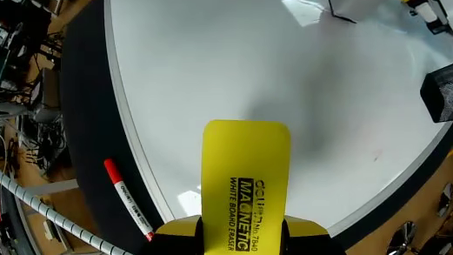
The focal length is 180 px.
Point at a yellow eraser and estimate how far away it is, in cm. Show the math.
Location: (246, 154)
Opposite edges: (201, 202), (285, 206)
Apparent span = √((285 - 201)² + (206 - 202)²) = 84 px
Actual span ≈ 4.4 cm
Distance = focal length × actual span / apparent span = 180 × 4.4 / 84 = 9.4 cm
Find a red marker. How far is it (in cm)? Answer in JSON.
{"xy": [114, 174], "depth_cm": 20.5}
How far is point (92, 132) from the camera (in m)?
0.217
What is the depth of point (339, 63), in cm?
20.1
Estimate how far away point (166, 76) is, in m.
0.208
